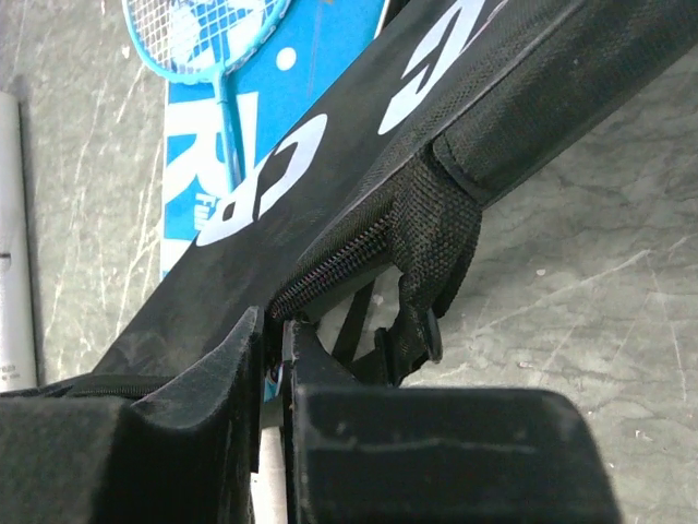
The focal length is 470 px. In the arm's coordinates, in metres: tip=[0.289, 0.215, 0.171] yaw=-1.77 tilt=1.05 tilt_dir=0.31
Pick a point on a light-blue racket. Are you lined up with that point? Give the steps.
Light-blue racket: at (197, 37)
Where the gripper would land if it went straight down: (467, 290)
Offset right in the image ~ -0.210 m
Offset up in the image ~ 0.197 m
Image right, in the arm's axes = (cos(yaw), sin(yaw)) = (cos(-1.77), sin(-1.77)) = (-0.198, -0.980)
Image up, in the arm's axes = (-sin(yaw), cos(yaw)) = (0.980, -0.198)
Move = offset right * image right + offset up * image up = -0.210 * (-0.198, -0.980) + 0.197 * (0.980, -0.198) = (0.235, 0.167) m
New position = tip + move = (0.289, 0.215) + (0.235, 0.167) = (0.524, 0.382) m
Length of the move = sqrt(0.235**2 + 0.167**2) = 0.288 m
Lined up (within 0.02 m)? 0.288 >= 0.02, so no
